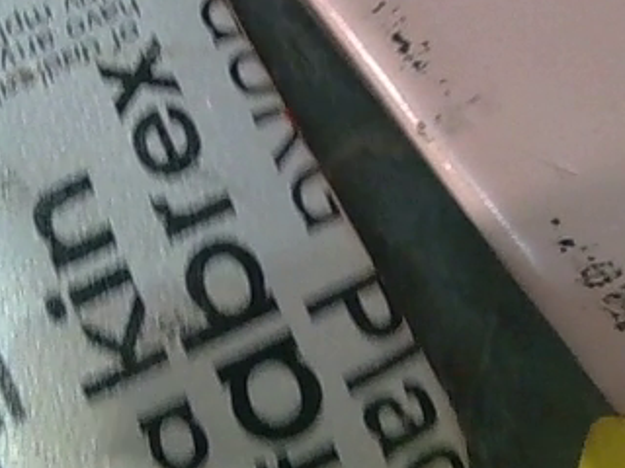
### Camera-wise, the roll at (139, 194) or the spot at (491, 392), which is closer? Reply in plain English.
Of the roll at (139, 194) and the spot at (491, 392), the shallower in depth is the roll at (139, 194).

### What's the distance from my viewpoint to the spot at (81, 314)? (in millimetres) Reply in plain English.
From the viewpoint of this photo, the spot at (81, 314) is 98 millimetres away.

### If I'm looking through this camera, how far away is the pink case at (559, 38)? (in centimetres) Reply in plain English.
The depth of the pink case at (559, 38) is 9.4 centimetres.

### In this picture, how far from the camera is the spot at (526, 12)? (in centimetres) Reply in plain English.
From the viewpoint of this photo, the spot at (526, 12) is 9.5 centimetres away.

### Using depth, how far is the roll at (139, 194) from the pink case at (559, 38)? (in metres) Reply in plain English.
Measured point to point, the roll at (139, 194) and the pink case at (559, 38) are 0.057 metres apart.

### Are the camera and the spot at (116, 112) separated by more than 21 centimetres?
No

